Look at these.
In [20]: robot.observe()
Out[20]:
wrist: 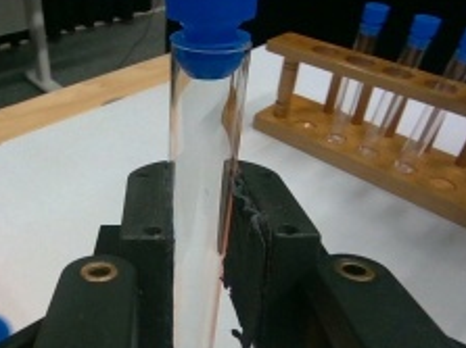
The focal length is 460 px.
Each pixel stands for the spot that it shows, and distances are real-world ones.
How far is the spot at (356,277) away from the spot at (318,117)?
approximately 0.378 m
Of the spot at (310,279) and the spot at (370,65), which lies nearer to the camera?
the spot at (310,279)
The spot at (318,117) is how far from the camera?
approximately 0.442 m
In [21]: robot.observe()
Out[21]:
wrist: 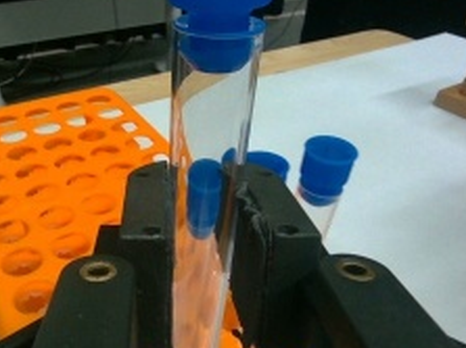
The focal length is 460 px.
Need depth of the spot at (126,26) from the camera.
approximately 1.788 m
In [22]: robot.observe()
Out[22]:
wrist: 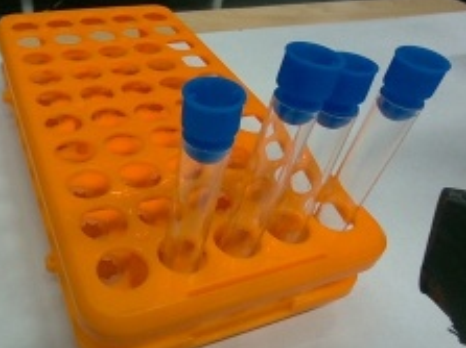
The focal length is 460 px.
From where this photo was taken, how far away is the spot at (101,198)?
approximately 0.174 m
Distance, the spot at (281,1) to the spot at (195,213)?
approximately 2.408 m
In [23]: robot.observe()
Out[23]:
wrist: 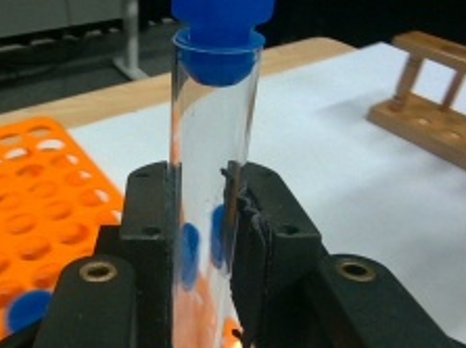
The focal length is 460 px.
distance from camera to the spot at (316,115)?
approximately 0.483 m
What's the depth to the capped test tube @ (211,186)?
approximately 0.074 m
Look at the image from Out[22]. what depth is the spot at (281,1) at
approximately 2.371 m
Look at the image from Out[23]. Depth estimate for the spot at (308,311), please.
approximately 0.078 m
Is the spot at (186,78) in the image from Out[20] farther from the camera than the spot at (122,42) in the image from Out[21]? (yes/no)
no
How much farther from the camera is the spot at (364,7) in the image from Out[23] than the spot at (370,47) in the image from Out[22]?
0.824 m
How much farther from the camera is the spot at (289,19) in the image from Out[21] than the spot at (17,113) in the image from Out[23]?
2.316 m
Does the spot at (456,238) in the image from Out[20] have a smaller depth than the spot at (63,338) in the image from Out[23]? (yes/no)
no
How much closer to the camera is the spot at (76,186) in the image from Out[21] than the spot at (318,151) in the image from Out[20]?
0.172 m
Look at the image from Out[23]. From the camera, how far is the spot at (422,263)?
approximately 0.327 m
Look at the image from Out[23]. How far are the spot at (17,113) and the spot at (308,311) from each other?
approximately 0.453 m
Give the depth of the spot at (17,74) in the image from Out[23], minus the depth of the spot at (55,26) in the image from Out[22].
1.536 m
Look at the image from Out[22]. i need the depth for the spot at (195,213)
approximately 0.144 m
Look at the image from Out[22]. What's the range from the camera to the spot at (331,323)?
approximately 0.212 m
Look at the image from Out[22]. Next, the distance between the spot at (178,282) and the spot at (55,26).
approximately 0.218 m
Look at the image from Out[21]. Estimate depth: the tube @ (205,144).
approximately 0.068 m
